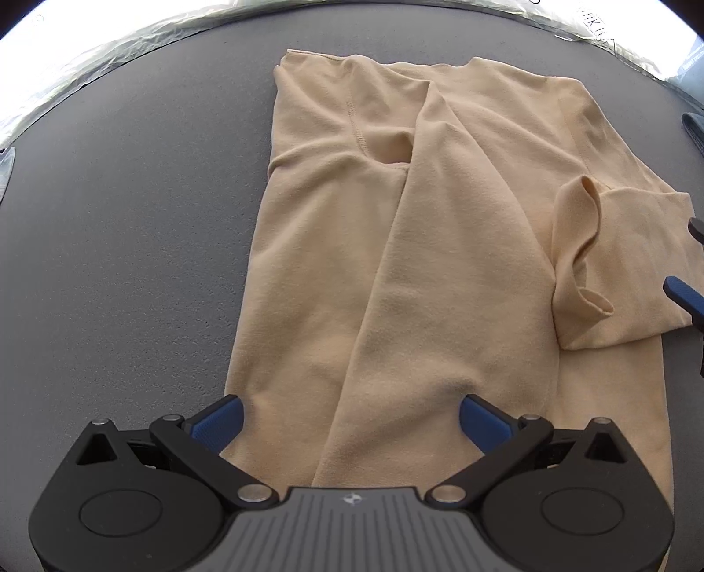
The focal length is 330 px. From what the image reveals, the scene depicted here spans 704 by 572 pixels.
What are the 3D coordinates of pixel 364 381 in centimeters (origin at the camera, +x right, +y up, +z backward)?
(0.6, -2.4, -13.2)

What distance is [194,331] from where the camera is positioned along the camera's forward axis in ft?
0.487

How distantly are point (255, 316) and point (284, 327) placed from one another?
1.4cm

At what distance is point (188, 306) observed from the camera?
0.499 feet

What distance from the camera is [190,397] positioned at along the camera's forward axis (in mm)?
140

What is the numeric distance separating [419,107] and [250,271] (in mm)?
151

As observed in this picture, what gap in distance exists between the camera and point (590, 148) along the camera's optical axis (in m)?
0.173

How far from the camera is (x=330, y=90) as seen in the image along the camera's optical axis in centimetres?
18.7

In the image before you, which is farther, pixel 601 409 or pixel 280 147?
pixel 280 147

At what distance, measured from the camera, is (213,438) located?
0.334ft

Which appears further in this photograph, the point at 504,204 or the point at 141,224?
the point at 141,224

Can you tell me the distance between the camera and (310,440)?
13.3cm

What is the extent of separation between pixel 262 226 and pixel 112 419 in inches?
5.22

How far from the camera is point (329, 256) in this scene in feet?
0.498

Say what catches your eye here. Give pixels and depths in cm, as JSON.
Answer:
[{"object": "sleeve", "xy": [616, 264], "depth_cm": 14.2}, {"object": "tan long-sleeved shirt", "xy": [440, 273], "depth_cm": 14.3}, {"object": "dark grey table", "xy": [132, 229], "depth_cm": 16.8}]

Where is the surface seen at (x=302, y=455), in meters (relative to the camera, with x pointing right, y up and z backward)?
(-0.020, -0.057, -0.132)

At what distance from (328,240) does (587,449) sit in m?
0.135
